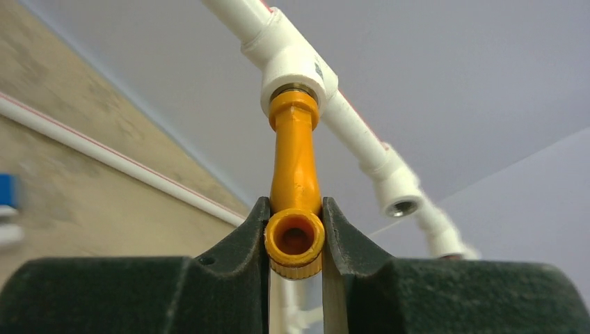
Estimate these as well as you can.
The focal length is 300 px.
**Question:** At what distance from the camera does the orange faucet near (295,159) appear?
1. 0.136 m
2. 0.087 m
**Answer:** 1

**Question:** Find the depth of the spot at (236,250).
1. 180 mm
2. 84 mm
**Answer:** 2

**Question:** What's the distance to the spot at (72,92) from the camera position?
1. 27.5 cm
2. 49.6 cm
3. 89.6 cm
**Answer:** 2

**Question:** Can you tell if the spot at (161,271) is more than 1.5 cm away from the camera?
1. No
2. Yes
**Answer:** 2

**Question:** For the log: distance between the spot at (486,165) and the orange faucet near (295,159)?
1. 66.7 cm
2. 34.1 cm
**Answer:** 1

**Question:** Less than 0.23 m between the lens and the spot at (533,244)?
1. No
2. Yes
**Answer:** 1

